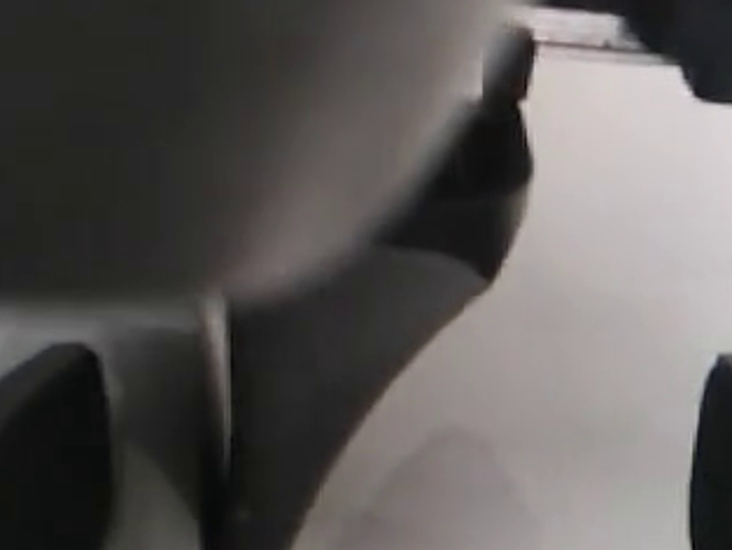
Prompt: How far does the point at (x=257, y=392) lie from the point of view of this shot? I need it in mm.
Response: Roughly 106 mm.

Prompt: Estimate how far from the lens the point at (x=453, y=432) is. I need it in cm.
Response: 14.9 cm, roughly.

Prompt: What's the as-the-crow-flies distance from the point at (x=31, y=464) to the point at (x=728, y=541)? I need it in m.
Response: Around 0.065 m.

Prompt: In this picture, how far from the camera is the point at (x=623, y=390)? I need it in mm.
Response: Close to 151 mm.

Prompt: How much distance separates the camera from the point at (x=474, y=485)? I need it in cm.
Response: I'd estimate 14.8 cm.

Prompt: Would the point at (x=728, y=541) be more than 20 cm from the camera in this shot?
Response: no

